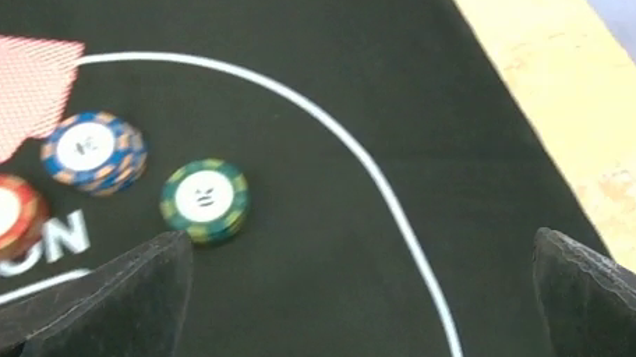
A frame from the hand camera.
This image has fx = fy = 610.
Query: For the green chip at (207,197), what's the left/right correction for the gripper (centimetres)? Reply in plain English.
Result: Seen from the wrist camera, the green chip at (207,197) is offset from the fingertips by 7.3 cm left.
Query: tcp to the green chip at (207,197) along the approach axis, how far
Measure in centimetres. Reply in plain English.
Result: The approach depth from the fingertips to the green chip at (207,197) is about 10.8 cm.
